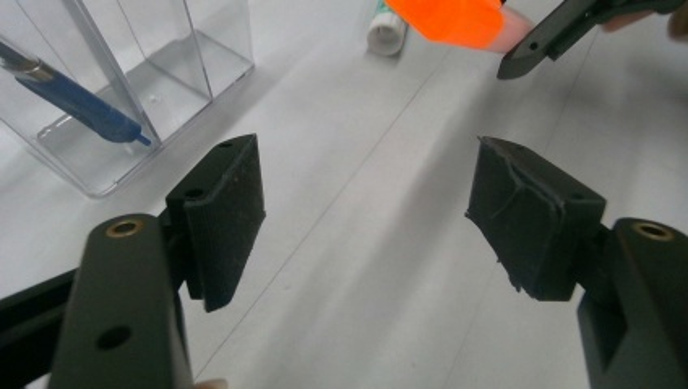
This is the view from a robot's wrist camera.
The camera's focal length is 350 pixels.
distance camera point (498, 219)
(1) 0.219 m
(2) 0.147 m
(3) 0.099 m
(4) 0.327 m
3
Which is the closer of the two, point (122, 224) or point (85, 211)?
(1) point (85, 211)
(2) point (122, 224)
2
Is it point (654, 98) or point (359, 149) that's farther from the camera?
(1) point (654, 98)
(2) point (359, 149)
1
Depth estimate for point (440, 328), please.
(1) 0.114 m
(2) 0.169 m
2
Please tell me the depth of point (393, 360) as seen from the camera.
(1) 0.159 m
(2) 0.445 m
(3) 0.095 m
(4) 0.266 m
1
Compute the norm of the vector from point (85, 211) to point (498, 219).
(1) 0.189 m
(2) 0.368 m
1
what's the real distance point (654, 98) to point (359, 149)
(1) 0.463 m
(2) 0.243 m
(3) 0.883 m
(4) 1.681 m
2
